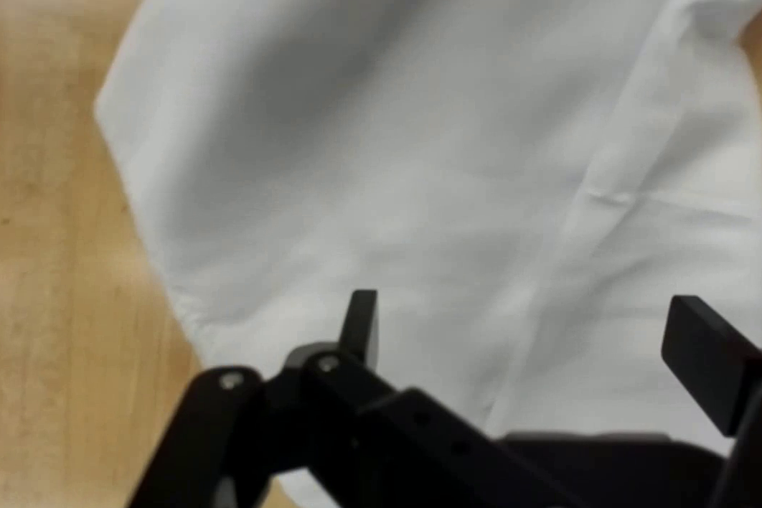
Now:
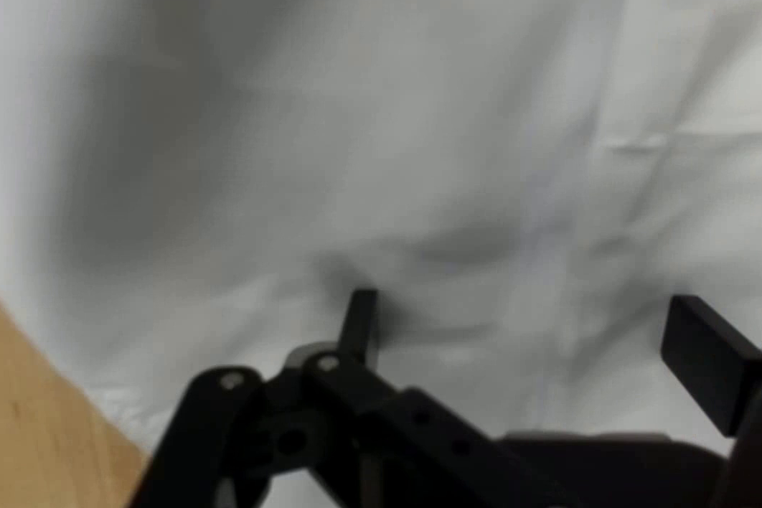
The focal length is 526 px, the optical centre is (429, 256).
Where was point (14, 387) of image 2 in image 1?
[121, 275]
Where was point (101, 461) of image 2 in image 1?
[163, 347]
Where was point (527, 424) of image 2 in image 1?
[489, 410]
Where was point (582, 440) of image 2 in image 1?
on the gripper
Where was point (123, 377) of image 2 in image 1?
[197, 288]
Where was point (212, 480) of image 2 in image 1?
on the gripper
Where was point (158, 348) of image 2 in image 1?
[227, 273]
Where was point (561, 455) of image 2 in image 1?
on the gripper
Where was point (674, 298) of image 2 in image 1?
on the gripper
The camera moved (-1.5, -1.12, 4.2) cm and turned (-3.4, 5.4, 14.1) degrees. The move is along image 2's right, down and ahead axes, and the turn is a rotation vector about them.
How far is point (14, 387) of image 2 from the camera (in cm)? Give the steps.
In image 1: (121, 275)
Lens distortion: small
Corrected for the turn = (121, 275) rotated by (3.4, -5.4, -14.1) degrees = (64, 329)
Disparity in y = 329 − 387 = -58 px
Pixels from centre = 329 − 256 = 73 px
Depth = (focal length × move down − pixels from centre × move ahead) / disparity = (526 × (-1.12) − 73 × 4.2) / (-58) = (-589.12 − 306.6) / (-58) = -895.72 / (-58) = 15.4 cm
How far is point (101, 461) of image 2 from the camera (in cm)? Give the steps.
In image 1: (163, 347)
Lens distortion: small
Corrected for the turn = (163, 347) rotated by (3.4, -5.4, -14.1) degrees = (130, 390)
Disparity in y = 390 − 461 = -71 px
Pixels from centre = 390 − 256 = 134 px
Depth = (focal length × move down − pixels from centre × move ahead) / disparity = (526 × (-1.12) − 134 × 4.2) / (-71) = (-589.12 − 562.8) / (-71) = -1151.92 / (-71) = 16.2 cm
